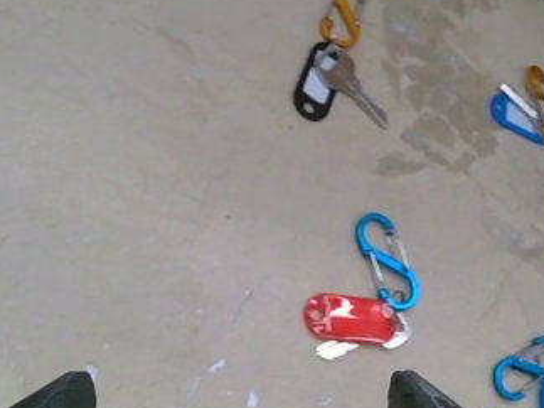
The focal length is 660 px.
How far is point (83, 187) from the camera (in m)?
0.279
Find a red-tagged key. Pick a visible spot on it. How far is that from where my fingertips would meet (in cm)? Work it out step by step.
Where the fingertips would meet: pixel (239, 387), depth: about 14.8 cm
Red-tagged key: pixel (341, 317), depth: about 31.4 cm
Forward = object depth - fingertip depth = 31.4 - 14.8 = 16.6 cm
Right of the fingertips: about 3.9 cm
Down from the fingertips: about -0.6 cm
Total distance = sqrt(forward^2 + right^2 + down^2) = sqrt(16.6^2 + 3.9^2 + (-0.6)^2) = 17.1 cm
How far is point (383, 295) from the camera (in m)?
0.327
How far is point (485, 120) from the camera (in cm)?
39.4
